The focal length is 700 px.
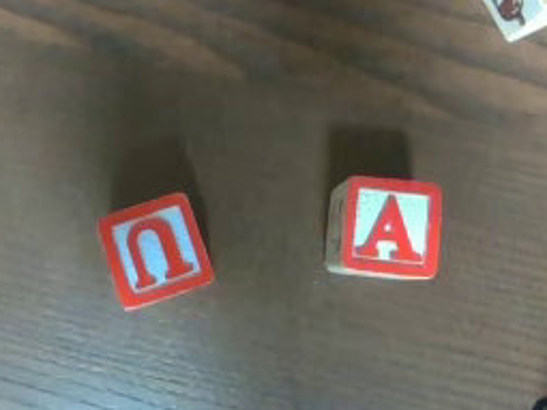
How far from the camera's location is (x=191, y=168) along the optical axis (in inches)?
9.83

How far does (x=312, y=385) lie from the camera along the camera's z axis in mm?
246

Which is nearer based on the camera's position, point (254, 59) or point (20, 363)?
point (20, 363)

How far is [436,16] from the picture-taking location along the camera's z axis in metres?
0.266

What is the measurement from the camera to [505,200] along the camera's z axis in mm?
261

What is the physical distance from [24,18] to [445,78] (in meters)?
0.157

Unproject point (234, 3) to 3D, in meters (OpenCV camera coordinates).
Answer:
(-0.015, -0.075, 0.258)

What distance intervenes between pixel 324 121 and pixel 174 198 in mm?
69

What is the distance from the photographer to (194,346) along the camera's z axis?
0.243m

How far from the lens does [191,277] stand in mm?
216

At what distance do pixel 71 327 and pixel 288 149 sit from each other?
0.327 feet

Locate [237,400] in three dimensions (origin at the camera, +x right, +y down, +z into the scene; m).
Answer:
(-0.013, 0.067, 0.243)

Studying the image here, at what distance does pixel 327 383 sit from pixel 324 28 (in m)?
0.127

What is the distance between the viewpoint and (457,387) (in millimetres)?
252

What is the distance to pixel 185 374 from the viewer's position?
24.2 centimetres

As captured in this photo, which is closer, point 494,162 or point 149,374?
point 149,374

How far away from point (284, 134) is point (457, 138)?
0.063 metres

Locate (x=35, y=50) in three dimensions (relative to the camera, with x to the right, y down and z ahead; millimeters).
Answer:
(-88, -57, 248)

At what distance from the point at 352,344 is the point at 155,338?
0.069m

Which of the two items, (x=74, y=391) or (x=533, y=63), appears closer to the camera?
(x=74, y=391)

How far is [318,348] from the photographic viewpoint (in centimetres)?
24.8
